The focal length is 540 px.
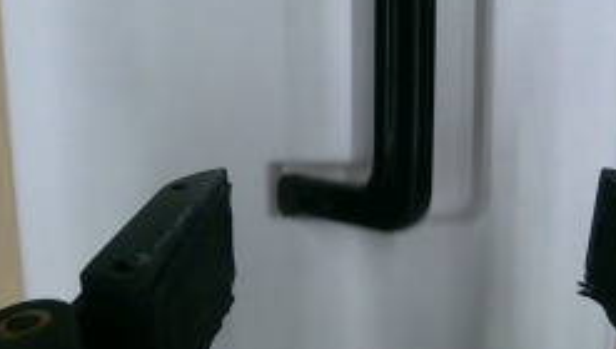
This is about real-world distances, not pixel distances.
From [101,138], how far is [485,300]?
0.12 m

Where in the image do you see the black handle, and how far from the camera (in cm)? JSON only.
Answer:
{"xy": [397, 118], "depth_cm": 13.6}

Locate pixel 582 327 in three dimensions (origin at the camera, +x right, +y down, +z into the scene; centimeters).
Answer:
(7.3, 4.1, 13.7)

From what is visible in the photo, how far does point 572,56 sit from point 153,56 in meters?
0.11

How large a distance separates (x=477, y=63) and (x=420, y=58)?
1.6 cm

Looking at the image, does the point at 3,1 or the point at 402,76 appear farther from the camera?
the point at 3,1

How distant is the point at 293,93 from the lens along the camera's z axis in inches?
5.80

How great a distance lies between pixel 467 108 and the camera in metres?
0.14

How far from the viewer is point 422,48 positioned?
5.22 inches

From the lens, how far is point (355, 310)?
151mm

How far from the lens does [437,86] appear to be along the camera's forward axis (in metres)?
0.14

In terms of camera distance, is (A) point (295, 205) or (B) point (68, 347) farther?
(A) point (295, 205)

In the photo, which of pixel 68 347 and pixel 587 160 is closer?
pixel 68 347

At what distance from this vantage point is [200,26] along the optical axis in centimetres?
15.2

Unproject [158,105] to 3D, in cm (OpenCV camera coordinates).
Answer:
(-4.2, -1.9, 15.8)

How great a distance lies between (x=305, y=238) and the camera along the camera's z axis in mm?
152

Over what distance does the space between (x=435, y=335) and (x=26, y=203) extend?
0.13 meters

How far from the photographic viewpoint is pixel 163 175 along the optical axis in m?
0.16
